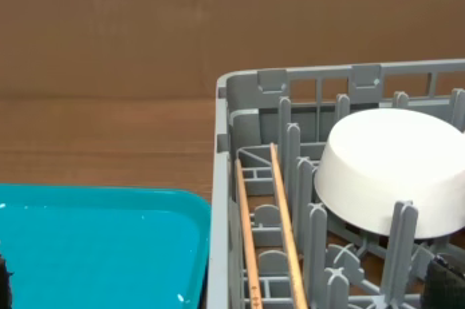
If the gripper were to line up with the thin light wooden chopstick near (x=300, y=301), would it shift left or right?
My answer: right.
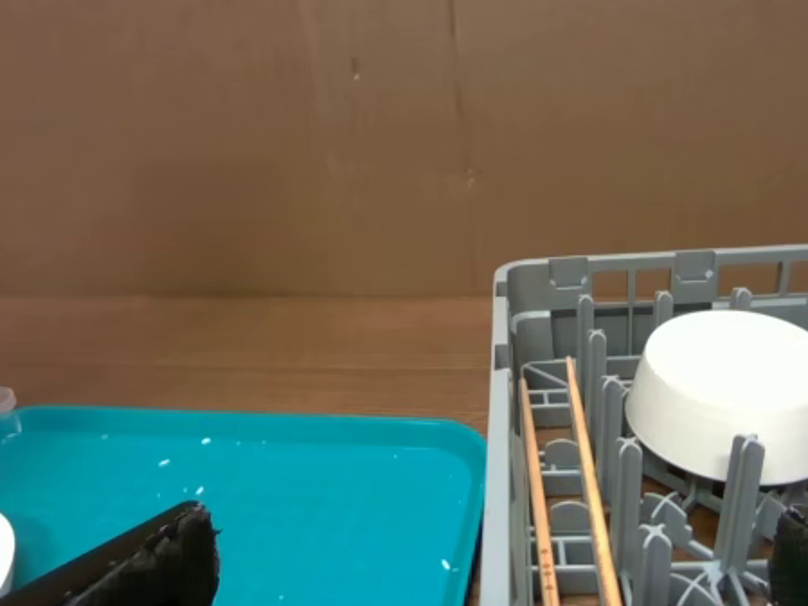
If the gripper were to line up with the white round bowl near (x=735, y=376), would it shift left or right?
My answer: right.
